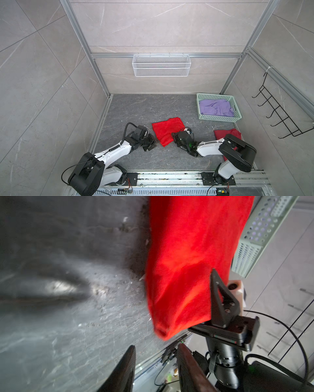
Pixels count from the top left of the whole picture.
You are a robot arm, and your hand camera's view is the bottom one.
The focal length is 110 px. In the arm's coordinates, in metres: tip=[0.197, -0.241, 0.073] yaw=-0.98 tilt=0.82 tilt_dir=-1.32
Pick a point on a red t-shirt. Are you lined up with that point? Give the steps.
Red t-shirt: pixel (183, 264)
Going straight down, the gripper lands at: (117, 310)
Error right in the image ≈ 0.068 m
Error up in the image ≈ 0.044 m
Image right, in the arm's axes = (cos(yaw), sin(yaw)) = (cos(-0.98), sin(-0.98)) = (0.557, -0.830)
Image up, in the arm's axes = (-sin(yaw), cos(yaw)) = (0.830, 0.557)
Move = error right * image right + error up * image up = 0.068 * (0.557, -0.830) + 0.044 * (0.830, 0.557) = (0.074, -0.032) m
New position = tip + move = (0.197, -0.241) + (0.074, -0.032) = (0.271, -0.273) m
Distance to move = sqrt(0.074^2 + (-0.032)^2) = 0.081 m
Lined up (within 0.02 m)? 0.081 >= 0.02, so no
